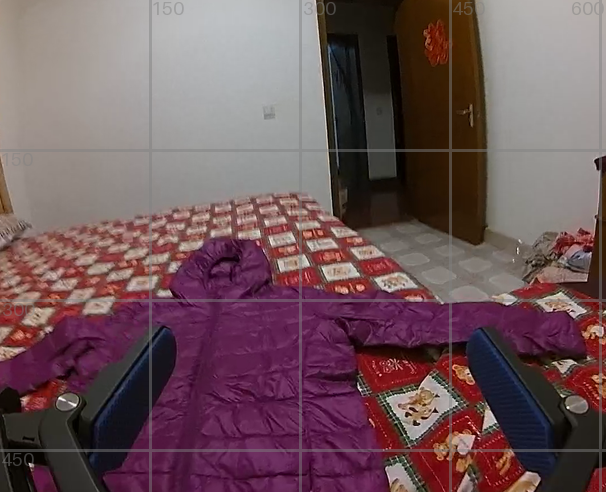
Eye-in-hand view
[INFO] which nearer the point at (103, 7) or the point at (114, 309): The point at (114, 309).
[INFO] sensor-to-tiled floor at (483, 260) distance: 6.7 feet.
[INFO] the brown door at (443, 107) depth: 7.7 feet.
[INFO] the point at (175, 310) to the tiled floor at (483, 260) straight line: 6.5 feet.
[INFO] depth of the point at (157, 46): 6.7 feet.
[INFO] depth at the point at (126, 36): 6.4 feet.
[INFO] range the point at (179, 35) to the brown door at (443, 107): 6.7 feet.
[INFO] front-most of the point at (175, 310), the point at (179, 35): The point at (175, 310).
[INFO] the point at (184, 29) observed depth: 6.8 feet.
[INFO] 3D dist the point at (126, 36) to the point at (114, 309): 7.3 feet.
